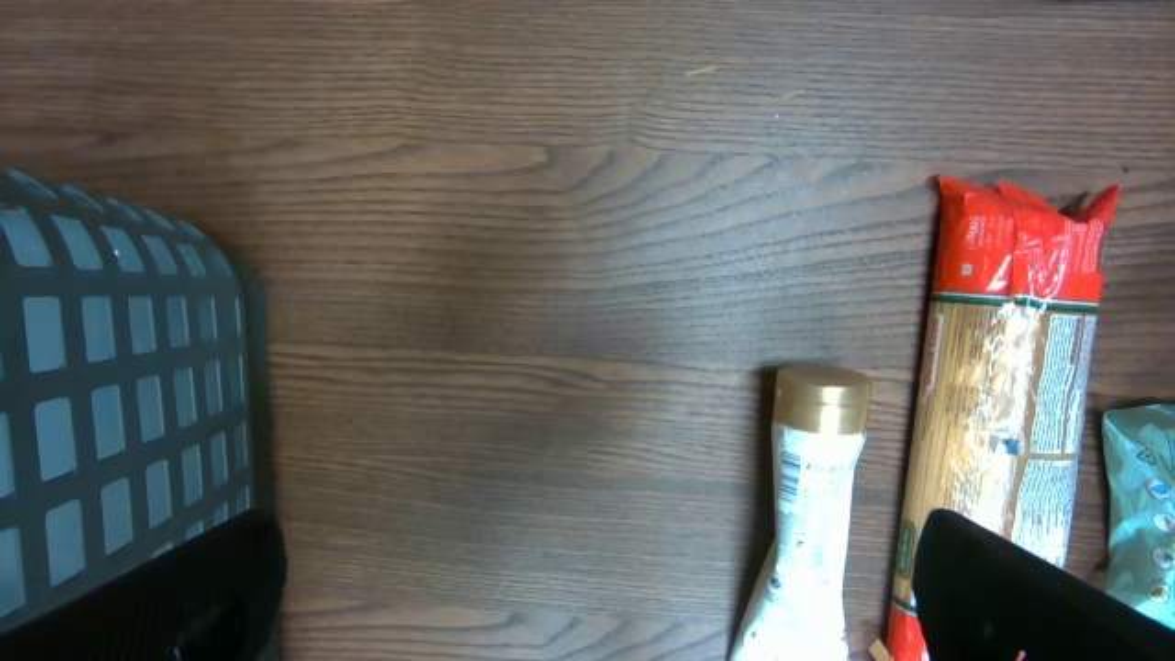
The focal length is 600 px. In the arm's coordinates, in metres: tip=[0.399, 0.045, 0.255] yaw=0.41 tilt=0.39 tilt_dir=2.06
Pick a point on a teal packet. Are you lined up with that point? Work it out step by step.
Teal packet: at (1135, 428)
Going straight down, the gripper lands at: (603, 360)
Offset right in the picture ≈ 0.305 m
Offset up in the picture ≈ -0.033 m
Picture right, in the arm's axes = (cos(yaw), sin(yaw)) = (cos(0.41), sin(0.41)) = (0.917, 0.399)
Picture up, in the arm's axes = (-sin(yaw), cos(yaw)) = (-0.399, 0.917)
Move = offset right × picture right + offset up × picture up = 0.305 × (0.917, 0.399) + (-0.033) × (-0.399, 0.917) = (0.293, 0.091) m
New position = tip + move = (0.399, 0.045) + (0.293, 0.091) = (0.692, 0.136) m
Length of the move = √(0.293² + 0.091²) = 0.307 m
Lined up (within 0.02 m)? 0.307 ≥ 0.02, so no
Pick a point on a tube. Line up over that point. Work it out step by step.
Tube: at (794, 621)
Going straight down, the gripper lands at: (603, 360)
Offset right in the picture ≈ 0.106 m
Offset up in the picture ≈ -0.135 m
Picture right, in the arm's axes = (cos(yaw), sin(yaw)) = (cos(0.41), sin(0.41)) = (0.917, 0.399)
Picture up, in the arm's axes = (-sin(yaw), cos(yaw)) = (-0.399, 0.917)
Move = offset right × picture right + offset up × picture up = 0.106 × (0.917, 0.399) + (-0.135) × (-0.399, 0.917) = (0.151, -0.082) m
New position = tip + move = (0.399, 0.045) + (0.151, -0.082) = (0.550, -0.037) m
Length of the move = √(0.151² + (-0.082)²) = 0.172 m
Lined up already (within 0.02 m)? 0.172 ≥ 0.02, so no
